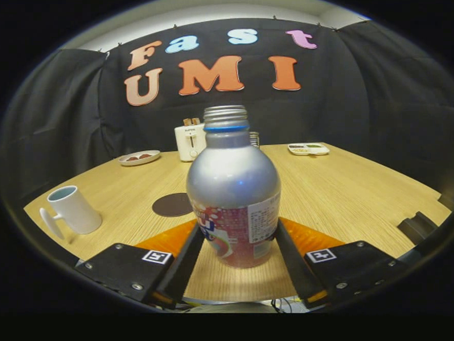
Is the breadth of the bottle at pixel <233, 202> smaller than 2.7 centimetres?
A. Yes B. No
B
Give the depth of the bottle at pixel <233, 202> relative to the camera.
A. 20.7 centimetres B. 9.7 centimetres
B
